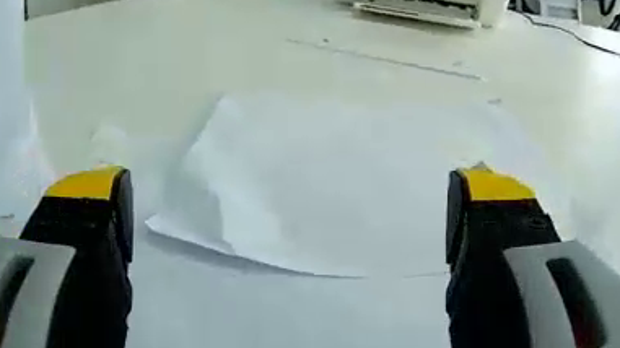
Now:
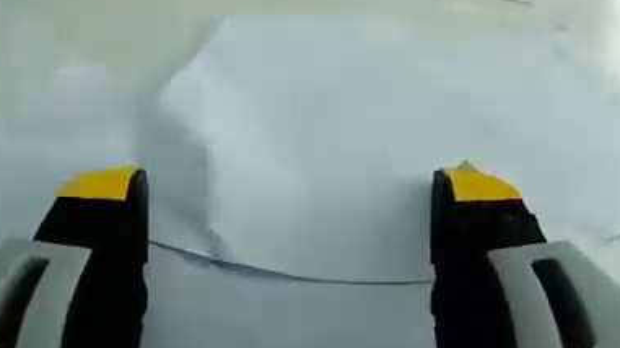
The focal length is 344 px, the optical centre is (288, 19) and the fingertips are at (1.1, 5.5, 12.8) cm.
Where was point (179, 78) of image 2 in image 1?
[196, 148]
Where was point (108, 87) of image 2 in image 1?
[140, 149]
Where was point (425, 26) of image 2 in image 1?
[385, 105]
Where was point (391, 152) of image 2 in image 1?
[363, 207]
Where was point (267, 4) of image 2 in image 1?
[258, 82]
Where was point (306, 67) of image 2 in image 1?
[290, 140]
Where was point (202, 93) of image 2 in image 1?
[210, 157]
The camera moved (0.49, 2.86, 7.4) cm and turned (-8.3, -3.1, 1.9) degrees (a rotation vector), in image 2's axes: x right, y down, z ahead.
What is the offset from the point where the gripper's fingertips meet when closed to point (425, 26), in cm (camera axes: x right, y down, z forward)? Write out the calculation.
Same point in image 1: (385, 105)
Lens distortion: too large to triangulate
Estimated depth: about 25.5 cm
Right of the camera: about 10.8 cm
Down from the camera: about 0.6 cm
Offset = (right, down, depth) - fingertips = (10.8, 0.6, 25.5) - (1.1, 5.5, 12.8) = (9.7, -4.9, 12.7) cm
Would the fingertips close on that exact spot? no
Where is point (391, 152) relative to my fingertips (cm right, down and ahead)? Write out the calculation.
Same point in image 1: (363, 207)
Lens distortion: too large to triangulate
Estimated depth: about 13.5 cm
Right of the camera: about 4.4 cm
Down from the camera: about 5.7 cm
Offset = (right, down, depth) - fingertips = (4.4, 5.7, 13.5) - (1.1, 5.5, 12.8) = (3.3, 0.2, 0.7) cm
Would the fingertips close on that exact spot? maybe
